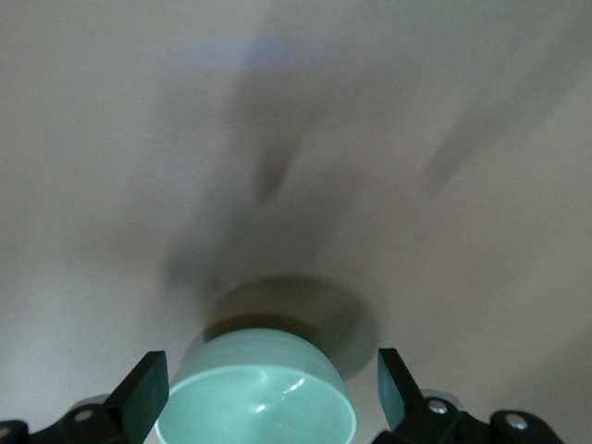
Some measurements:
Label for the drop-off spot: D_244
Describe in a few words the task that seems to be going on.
Gripping or handling a bowl
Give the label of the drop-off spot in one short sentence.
The drop-off spot is labelled D_244.
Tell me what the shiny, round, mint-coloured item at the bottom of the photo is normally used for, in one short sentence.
It is normally used for holding food.
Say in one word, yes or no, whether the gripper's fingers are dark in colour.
Yes
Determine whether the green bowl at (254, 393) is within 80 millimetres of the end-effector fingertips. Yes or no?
No.
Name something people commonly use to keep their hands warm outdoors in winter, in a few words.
A pair of gloves
